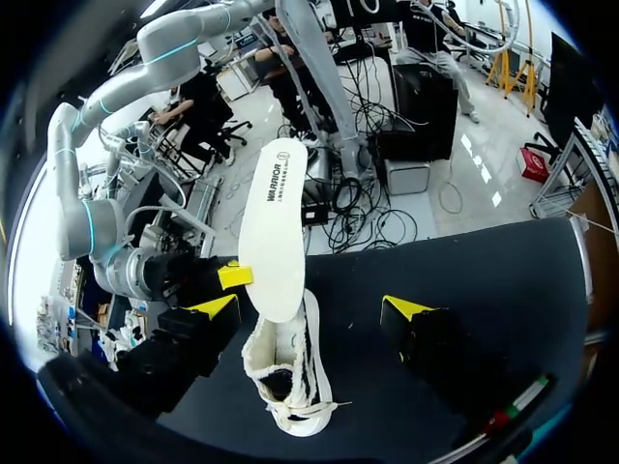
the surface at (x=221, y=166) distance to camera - 2.09 metres
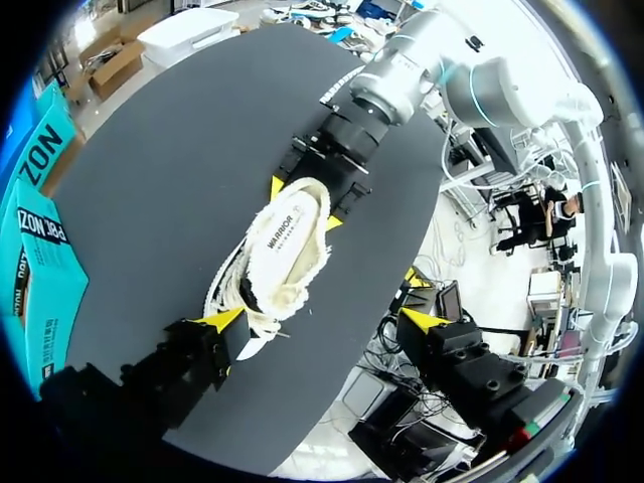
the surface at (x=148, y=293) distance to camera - 0.22 metres
